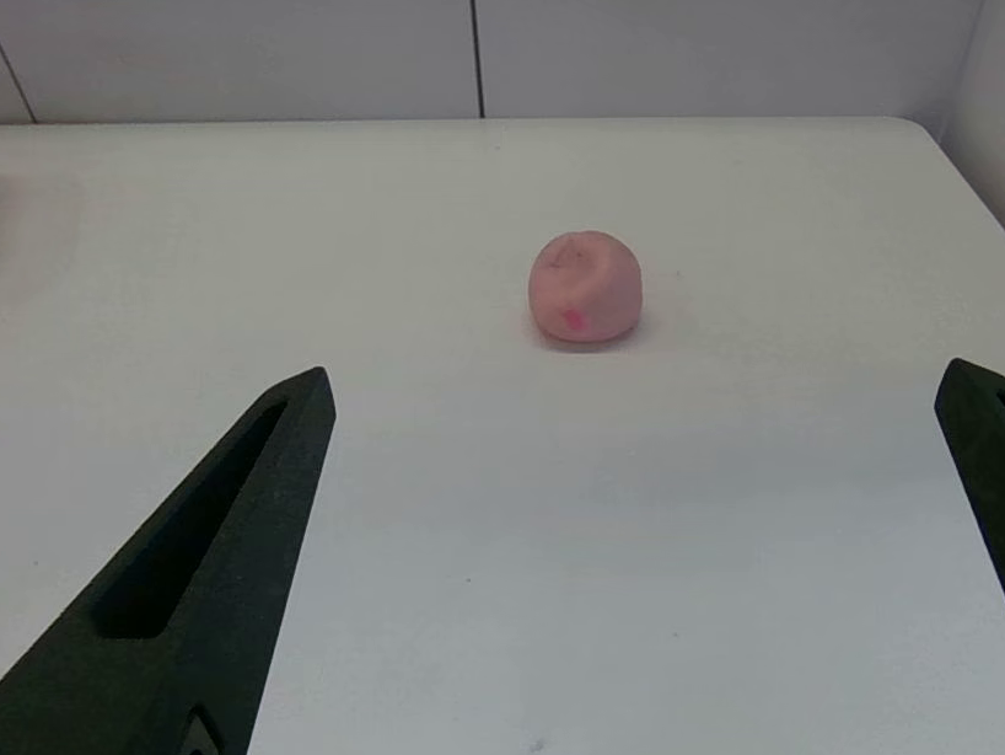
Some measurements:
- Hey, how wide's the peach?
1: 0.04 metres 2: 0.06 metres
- 2: 0.06 metres
